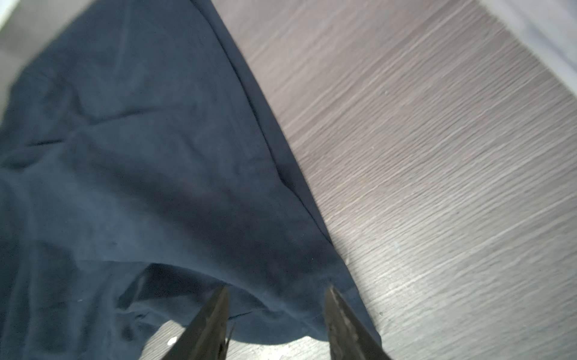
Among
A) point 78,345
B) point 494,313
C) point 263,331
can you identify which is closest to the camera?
point 494,313

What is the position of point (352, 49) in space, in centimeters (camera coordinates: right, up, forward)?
(5.9, 10.2, 16.8)

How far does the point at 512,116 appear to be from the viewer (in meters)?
0.138

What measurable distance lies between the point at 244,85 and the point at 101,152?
0.178 meters

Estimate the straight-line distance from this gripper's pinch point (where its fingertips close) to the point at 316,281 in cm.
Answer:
8.2

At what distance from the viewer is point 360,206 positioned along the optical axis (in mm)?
164

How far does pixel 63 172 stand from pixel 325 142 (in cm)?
27.9

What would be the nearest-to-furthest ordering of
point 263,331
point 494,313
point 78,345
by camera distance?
1. point 494,313
2. point 263,331
3. point 78,345

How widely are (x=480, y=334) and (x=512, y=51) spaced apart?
18.5cm

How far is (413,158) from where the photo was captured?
0.154 meters

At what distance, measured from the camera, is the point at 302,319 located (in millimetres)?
165

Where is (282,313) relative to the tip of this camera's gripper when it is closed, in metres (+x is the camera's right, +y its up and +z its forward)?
(0.000, -0.055, 0.078)

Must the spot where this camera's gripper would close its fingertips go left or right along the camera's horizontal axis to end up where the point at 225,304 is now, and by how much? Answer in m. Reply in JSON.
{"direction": "left", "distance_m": 0.025}

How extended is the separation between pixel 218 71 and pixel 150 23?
10.9 cm

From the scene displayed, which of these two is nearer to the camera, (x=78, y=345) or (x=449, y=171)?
(x=449, y=171)

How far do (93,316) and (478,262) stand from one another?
0.377 m

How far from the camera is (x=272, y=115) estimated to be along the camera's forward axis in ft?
0.606

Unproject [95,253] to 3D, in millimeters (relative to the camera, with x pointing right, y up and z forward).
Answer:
(-203, -74, 220)

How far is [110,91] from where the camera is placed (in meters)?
0.243

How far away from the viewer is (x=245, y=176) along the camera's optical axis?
190 mm

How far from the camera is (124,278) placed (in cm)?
21.6

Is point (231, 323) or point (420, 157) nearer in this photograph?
point (420, 157)

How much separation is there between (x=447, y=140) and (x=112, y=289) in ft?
1.140

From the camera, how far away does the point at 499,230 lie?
139mm

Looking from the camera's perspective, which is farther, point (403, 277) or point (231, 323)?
point (231, 323)

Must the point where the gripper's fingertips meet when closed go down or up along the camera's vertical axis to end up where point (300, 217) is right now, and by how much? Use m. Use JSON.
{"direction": "up", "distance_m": 0.021}

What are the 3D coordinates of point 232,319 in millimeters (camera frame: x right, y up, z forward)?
(-45, -120, 187)
